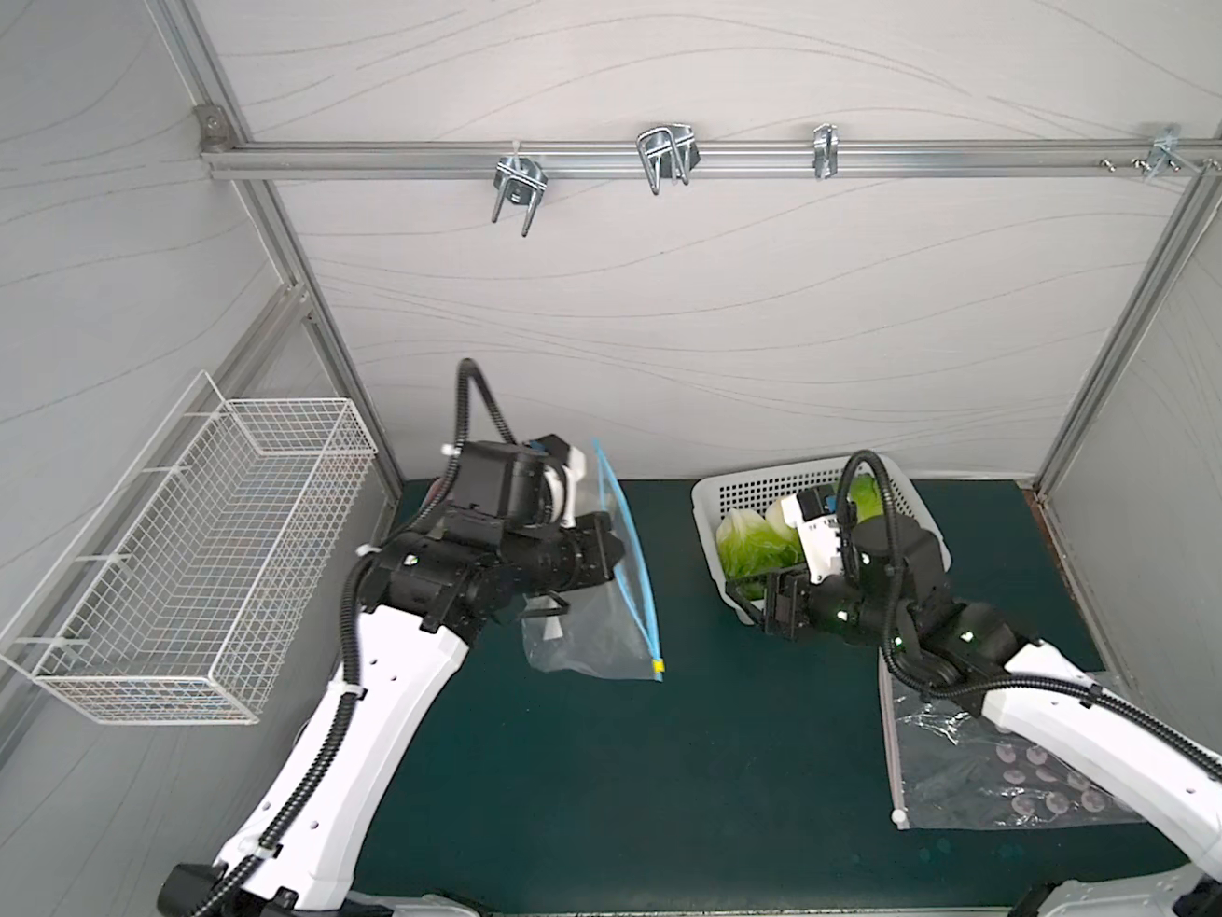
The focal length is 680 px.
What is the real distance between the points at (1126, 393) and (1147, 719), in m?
0.768
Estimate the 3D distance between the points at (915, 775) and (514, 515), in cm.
64.2
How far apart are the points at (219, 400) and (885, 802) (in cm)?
92.6
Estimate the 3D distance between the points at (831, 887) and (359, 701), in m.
0.621
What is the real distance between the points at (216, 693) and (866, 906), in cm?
71.6
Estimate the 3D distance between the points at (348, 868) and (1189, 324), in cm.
112.9
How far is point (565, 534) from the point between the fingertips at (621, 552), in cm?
10.8
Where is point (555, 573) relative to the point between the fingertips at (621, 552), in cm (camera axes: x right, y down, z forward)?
-4.4, 1.7, -12.8
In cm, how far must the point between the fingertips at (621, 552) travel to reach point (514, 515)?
19.9
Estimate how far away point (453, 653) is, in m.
0.472
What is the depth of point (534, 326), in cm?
102.4
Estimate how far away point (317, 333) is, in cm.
98.8
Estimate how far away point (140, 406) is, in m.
0.698
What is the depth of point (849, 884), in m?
0.823
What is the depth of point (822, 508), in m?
0.651
